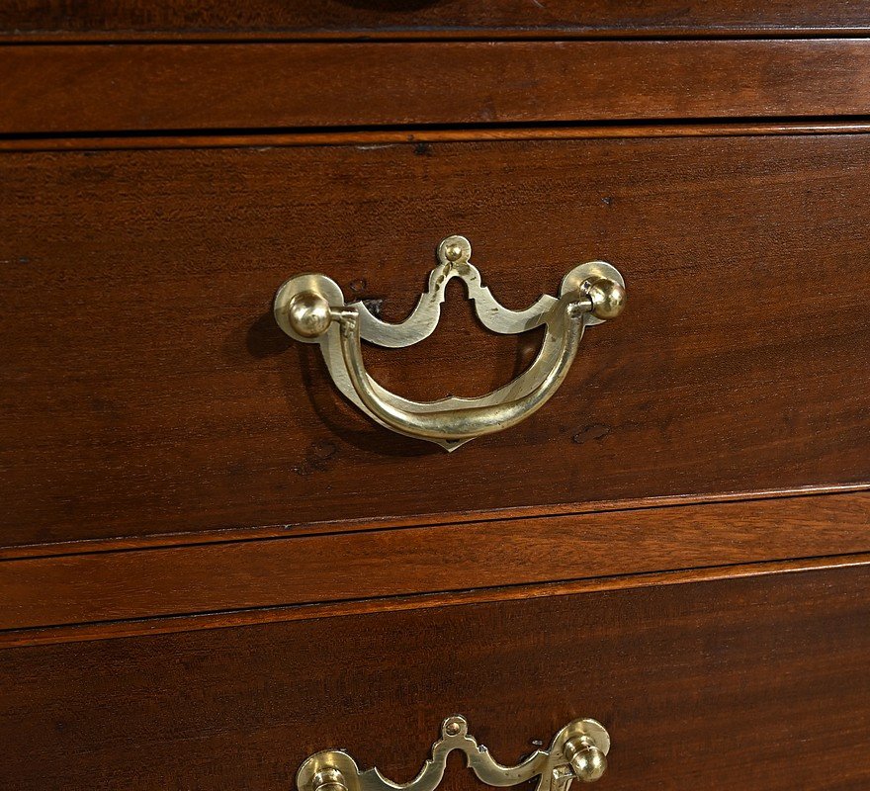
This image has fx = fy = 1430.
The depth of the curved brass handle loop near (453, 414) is 18 inches.
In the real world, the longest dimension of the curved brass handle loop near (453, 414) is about 4 inches.
